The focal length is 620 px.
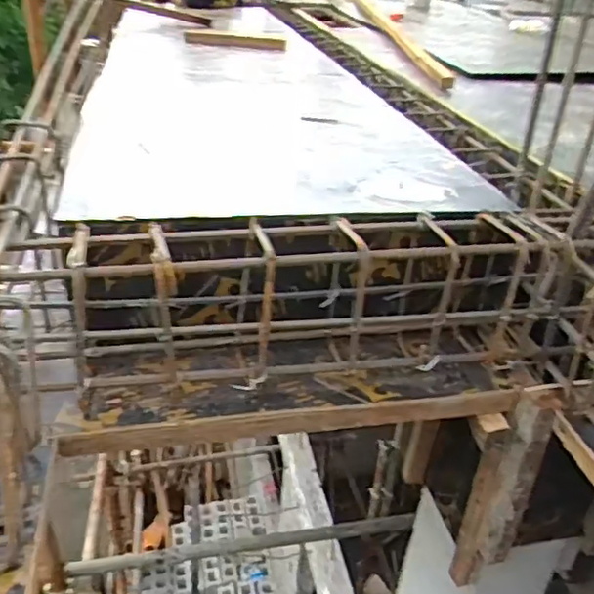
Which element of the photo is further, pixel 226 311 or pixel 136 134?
pixel 136 134

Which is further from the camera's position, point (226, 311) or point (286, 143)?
point (286, 143)

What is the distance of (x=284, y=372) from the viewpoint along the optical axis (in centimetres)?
110.3

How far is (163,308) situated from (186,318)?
0.736 feet

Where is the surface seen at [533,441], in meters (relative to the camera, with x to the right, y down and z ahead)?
(0.439, 0.267, 1.155)

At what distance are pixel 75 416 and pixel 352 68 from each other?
204.5 centimetres

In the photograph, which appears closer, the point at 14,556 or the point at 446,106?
the point at 14,556

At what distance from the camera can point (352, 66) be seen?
102.75 inches

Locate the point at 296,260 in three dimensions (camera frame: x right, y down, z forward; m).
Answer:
(-0.001, -0.067, 1.136)

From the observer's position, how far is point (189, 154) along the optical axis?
1376 millimetres

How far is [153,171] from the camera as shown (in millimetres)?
1241

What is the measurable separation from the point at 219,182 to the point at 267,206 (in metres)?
0.173

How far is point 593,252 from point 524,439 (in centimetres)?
39.6

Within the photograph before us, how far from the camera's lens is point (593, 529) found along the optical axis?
145.7 cm

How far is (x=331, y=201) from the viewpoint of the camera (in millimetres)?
1136

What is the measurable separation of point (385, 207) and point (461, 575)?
93.2 cm

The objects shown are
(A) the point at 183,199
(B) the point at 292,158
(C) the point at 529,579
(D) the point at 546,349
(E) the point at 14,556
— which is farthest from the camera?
(C) the point at 529,579

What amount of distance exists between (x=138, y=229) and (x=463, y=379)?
0.647m

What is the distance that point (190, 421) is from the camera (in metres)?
1.018

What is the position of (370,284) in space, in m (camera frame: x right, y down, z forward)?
(0.146, -0.024, 1.230)

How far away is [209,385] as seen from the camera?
108.6 centimetres

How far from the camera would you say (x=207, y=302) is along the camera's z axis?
115.5 centimetres

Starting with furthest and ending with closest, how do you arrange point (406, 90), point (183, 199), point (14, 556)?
point (406, 90), point (183, 199), point (14, 556)
